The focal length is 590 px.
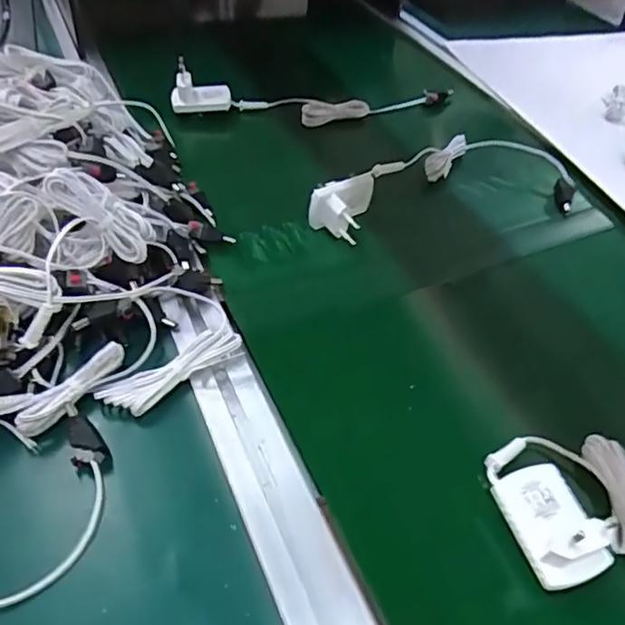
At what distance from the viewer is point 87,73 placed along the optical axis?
1.894 feet

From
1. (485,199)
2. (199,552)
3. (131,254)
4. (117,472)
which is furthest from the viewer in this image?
(485,199)

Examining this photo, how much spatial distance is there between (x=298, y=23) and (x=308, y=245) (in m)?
0.742

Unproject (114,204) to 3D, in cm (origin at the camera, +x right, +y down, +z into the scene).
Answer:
(-14.0, -7.6, 41.9)

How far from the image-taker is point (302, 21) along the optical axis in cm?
108.7

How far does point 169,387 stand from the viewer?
37.5 cm

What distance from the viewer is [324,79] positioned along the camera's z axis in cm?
117.1

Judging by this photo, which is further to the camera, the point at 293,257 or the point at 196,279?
the point at 293,257

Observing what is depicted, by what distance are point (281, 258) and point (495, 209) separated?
0.213 metres

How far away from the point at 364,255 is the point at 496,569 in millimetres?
258

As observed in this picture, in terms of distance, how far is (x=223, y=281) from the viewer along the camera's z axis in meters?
0.452

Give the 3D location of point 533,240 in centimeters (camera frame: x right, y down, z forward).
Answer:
(19.8, -6.5, 53.4)

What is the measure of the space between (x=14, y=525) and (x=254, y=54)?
92.3cm

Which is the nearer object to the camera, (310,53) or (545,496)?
(545,496)

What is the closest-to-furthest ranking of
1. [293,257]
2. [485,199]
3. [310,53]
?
[293,257]
[485,199]
[310,53]

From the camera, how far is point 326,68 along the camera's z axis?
3.882 feet

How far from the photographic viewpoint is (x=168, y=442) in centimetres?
36.1

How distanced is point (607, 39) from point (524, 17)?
0.148 meters

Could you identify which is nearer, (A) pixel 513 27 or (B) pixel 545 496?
(B) pixel 545 496

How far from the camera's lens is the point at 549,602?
0.334 m

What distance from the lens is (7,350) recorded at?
1.199ft

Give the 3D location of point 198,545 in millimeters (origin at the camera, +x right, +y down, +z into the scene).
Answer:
(-59, 121, 309)

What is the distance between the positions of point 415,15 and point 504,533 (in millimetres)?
801
